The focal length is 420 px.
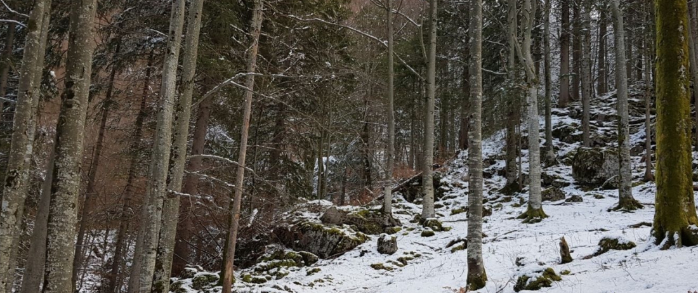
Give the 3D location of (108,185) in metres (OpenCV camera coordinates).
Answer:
(-8.83, 1.46, 16.15)

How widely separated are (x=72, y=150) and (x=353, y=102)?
1526cm

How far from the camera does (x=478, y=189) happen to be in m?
6.66

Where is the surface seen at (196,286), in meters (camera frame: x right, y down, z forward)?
(-3.56, 3.29, 10.05)

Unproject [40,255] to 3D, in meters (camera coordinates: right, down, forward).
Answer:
(-6.24, 2.22, 8.92)

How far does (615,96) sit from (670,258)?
23.3 meters

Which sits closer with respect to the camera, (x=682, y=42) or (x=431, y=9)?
(x=682, y=42)

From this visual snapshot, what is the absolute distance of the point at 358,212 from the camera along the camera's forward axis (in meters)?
14.7

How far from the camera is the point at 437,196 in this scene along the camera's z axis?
60.0 feet

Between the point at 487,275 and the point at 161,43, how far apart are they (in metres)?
8.97

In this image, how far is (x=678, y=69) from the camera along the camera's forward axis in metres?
5.75

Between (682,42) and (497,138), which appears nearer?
(682,42)

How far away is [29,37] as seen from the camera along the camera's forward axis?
6.98m

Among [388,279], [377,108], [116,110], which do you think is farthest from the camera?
[377,108]

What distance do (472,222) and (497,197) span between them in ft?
36.4

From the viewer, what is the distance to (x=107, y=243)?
18195 mm

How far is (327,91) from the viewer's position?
14.8 m

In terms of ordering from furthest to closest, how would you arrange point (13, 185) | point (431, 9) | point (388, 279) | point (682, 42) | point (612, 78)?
1. point (612, 78)
2. point (431, 9)
3. point (388, 279)
4. point (13, 185)
5. point (682, 42)

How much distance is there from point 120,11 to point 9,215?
636cm

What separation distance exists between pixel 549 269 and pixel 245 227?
31.7ft

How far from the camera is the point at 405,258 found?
11192 mm

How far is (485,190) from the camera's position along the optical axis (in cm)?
1804

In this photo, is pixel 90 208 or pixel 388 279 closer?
pixel 388 279
